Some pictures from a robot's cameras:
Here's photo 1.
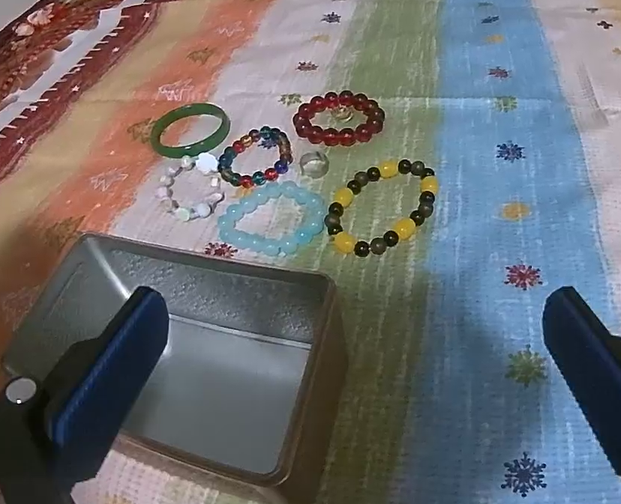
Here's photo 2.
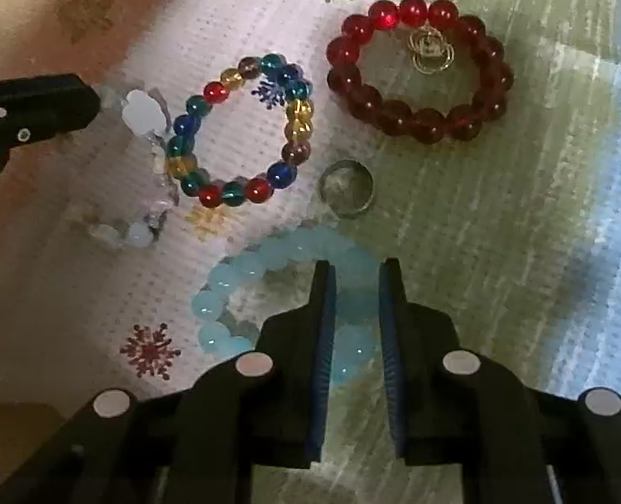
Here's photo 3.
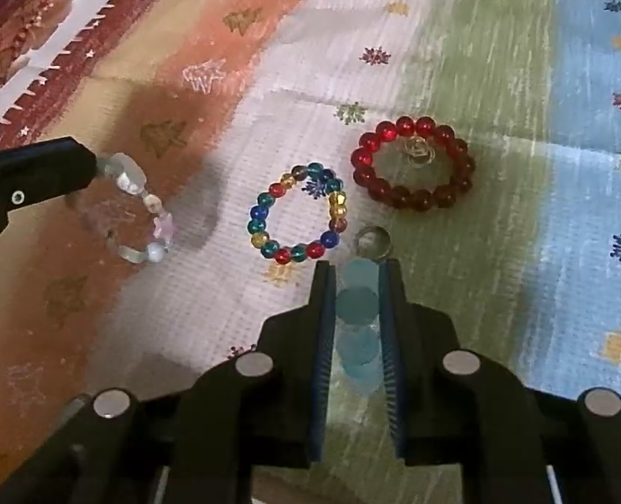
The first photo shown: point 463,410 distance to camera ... 21.1 cm
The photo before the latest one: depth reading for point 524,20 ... 16.5 cm
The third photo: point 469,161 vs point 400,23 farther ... point 400,23
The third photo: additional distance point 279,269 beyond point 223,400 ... 19.0 cm
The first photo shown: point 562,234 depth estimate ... 26.4 cm
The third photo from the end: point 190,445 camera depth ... 22.3 cm
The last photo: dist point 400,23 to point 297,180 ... 16.3 cm
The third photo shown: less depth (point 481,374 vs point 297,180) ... point 481,374
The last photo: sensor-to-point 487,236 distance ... 24.5 cm
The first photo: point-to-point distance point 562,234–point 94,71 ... 54.9 cm
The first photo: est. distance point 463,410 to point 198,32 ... 52.2 cm
